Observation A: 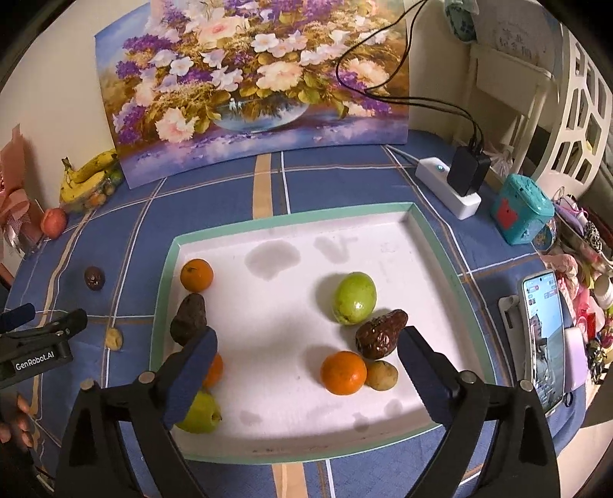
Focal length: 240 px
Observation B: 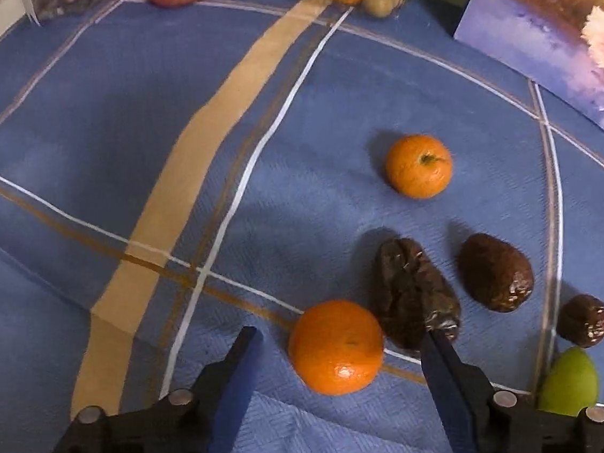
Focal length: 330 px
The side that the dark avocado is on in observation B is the right.
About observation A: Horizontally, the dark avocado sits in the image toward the left.
